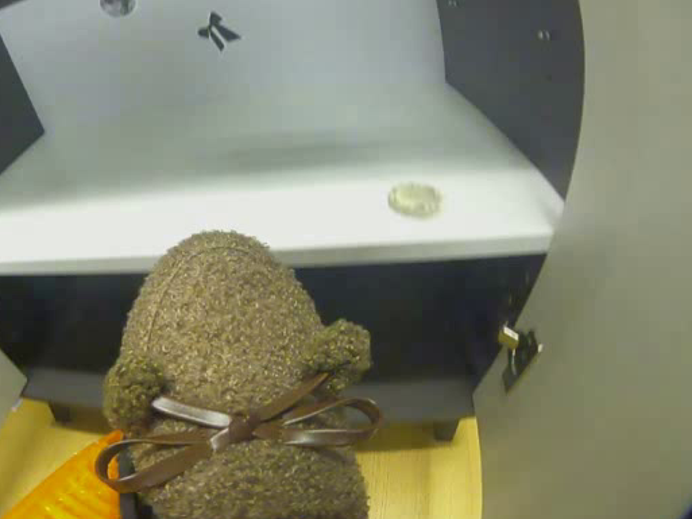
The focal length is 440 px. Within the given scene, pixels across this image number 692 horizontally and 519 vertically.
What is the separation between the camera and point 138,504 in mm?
80

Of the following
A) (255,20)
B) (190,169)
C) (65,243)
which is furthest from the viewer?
(255,20)

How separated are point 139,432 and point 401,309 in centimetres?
37.3

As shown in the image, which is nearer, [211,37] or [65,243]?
[65,243]

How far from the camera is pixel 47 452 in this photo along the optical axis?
1.251 feet

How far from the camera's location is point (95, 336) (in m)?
0.403

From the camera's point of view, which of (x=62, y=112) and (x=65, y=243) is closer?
(x=65, y=243)

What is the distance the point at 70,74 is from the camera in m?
0.379

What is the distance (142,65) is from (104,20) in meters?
0.073

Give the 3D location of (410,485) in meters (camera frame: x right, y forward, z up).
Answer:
(0.097, 0.410, -0.263)

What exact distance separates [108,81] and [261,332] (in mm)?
438

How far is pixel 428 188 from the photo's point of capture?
29.0 centimetres

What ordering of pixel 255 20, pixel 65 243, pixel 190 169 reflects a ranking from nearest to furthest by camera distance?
pixel 65 243 → pixel 190 169 → pixel 255 20

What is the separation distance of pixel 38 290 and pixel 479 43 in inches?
20.69

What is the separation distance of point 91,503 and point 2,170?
0.437 m

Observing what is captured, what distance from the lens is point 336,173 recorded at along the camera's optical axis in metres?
0.307

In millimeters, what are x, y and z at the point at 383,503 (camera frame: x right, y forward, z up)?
(70, 394, -278)

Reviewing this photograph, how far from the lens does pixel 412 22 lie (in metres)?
0.402

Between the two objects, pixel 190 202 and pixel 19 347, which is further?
pixel 19 347

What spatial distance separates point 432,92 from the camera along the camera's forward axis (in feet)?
1.451

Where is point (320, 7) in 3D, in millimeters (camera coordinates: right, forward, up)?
(4, 380, 286)

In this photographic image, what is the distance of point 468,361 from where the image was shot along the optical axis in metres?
0.395

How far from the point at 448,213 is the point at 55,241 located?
261 mm
